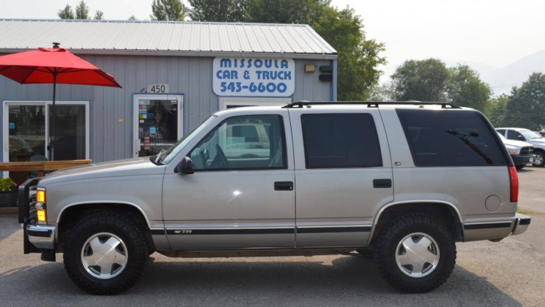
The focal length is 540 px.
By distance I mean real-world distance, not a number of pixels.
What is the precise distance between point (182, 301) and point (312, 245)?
1.36m

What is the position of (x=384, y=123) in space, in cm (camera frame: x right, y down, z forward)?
(113, -30, 543)

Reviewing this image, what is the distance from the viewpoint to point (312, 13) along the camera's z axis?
152 feet

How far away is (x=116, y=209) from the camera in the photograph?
5262 millimetres

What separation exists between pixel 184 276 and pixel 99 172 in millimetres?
1596

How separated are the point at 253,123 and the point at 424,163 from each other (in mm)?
1755

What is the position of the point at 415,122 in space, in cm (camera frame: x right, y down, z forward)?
(147, -32, 549)

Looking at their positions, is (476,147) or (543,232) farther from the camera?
(543,232)

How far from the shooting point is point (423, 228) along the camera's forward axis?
528 cm

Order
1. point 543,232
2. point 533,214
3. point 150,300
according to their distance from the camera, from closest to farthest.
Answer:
point 150,300
point 543,232
point 533,214

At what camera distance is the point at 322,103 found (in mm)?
5621

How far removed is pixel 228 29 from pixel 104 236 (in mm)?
10531

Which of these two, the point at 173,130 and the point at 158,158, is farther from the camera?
the point at 173,130

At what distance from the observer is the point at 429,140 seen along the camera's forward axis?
5.43 metres

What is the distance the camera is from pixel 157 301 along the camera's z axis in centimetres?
508

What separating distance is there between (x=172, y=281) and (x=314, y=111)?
2386mm

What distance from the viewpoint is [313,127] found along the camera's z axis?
5367 millimetres

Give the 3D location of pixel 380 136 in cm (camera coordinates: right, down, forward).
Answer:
(108, -17, 538)

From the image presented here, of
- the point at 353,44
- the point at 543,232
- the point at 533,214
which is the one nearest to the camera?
the point at 543,232

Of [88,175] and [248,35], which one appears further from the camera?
[248,35]

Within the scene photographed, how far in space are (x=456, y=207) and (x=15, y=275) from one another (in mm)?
4771

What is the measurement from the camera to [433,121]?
550 cm

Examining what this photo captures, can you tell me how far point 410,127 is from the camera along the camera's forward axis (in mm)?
5457
